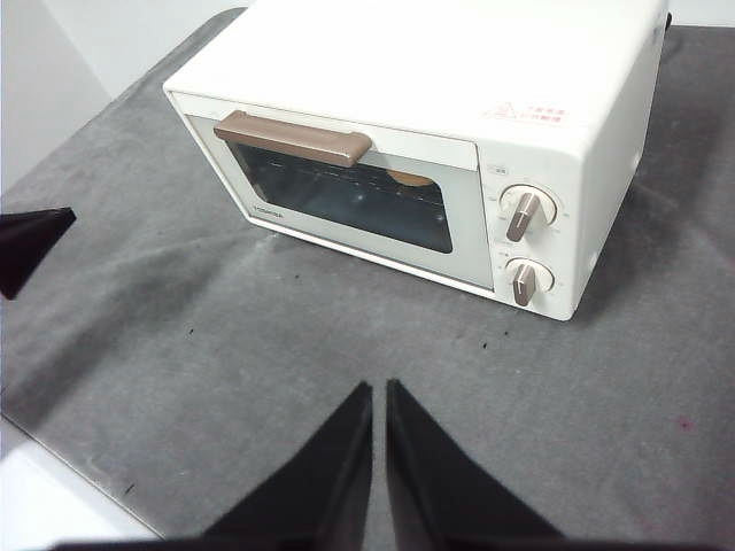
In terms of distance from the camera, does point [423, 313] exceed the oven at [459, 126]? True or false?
True.
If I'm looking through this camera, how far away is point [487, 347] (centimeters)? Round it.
45 cm from the camera.
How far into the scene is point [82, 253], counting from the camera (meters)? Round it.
I'd say 0.67 m.
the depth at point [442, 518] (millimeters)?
Depth: 69 mm.
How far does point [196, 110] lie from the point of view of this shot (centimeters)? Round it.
Maybe 47 cm.
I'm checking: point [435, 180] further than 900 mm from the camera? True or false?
False.
